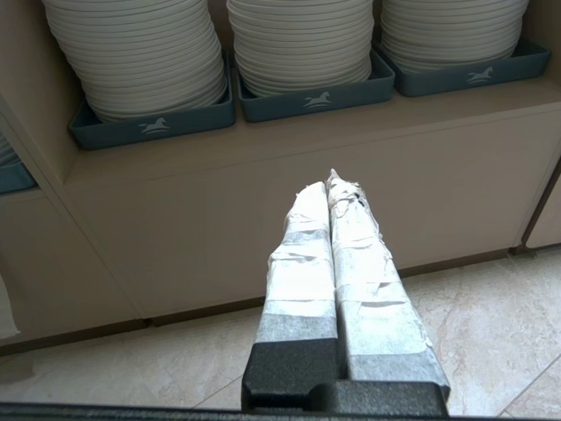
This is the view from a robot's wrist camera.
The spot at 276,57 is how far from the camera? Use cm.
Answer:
Approximately 57.8 cm.
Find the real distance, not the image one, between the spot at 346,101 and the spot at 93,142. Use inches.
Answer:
Close to 16.3 in.
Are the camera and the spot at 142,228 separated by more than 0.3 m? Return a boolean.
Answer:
True
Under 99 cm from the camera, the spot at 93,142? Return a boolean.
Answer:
True
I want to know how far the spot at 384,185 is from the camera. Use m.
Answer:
0.633 m from the camera.
